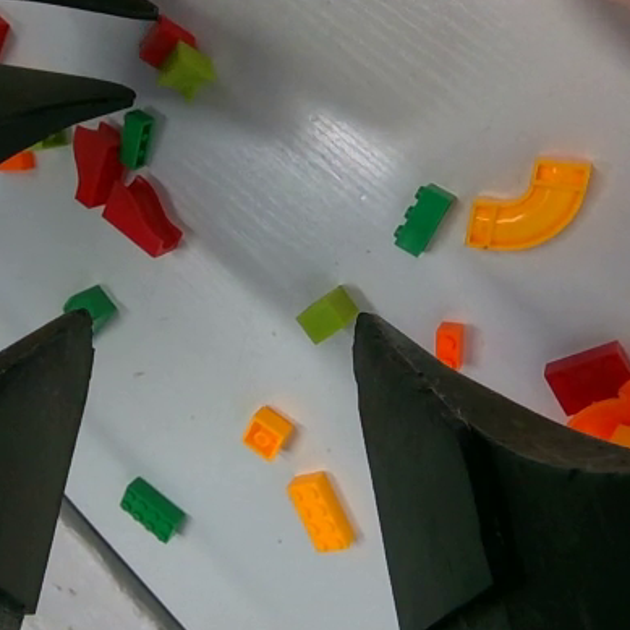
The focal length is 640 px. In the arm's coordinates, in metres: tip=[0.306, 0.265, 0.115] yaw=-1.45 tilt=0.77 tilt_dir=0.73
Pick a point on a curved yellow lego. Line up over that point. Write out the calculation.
Curved yellow lego: pixel (506, 225)
Spot straight below the gripper: (366, 234)
Error right in the image ≈ 0.049 m
Error up in the image ≈ 0.010 m
Image right, in the arm's axes = (cos(yaw), sin(yaw)) = (cos(-1.45), sin(-1.45)) = (0.121, -0.993)
Image up, in the arm's axes = (-sin(yaw), cos(yaw)) = (0.993, 0.121)
Move = error right × image right + error up × image up = 0.049 × (0.121, -0.993) + 0.010 × (0.993, 0.121) = (0.016, -0.047) m
Target = tip + move = (0.306, 0.265) + (0.016, -0.047) = (0.322, 0.218) m
Distance to move = √(0.016² + (-0.047)²) = 0.050 m
Lined up before the move (within 0.02 m)? 0.050 ≥ 0.02, so no
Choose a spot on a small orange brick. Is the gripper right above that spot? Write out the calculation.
Small orange brick: pixel (268, 433)
Spot straight below the gripper: (366, 234)
Error right in the image ≈ -0.036 m
Error up in the image ≈ -0.089 m
Image right, in the arm's axes = (cos(yaw), sin(yaw)) = (cos(-1.45), sin(-1.45)) = (0.121, -0.993)
Image up, in the arm's axes = (-sin(yaw), cos(yaw)) = (0.993, 0.121)
Move = error right × image right + error up × image up = -0.036 × (0.121, -0.993) + (-0.089) × (0.993, 0.121) = (-0.093, 0.025) m
Target = tip + move = (0.306, 0.265) + (-0.093, 0.025) = (0.213, 0.290) m
Distance to move = √((-0.093)² + 0.025²) = 0.096 m
Lined up (within 0.02 m)? 0.096 ≥ 0.02, so no
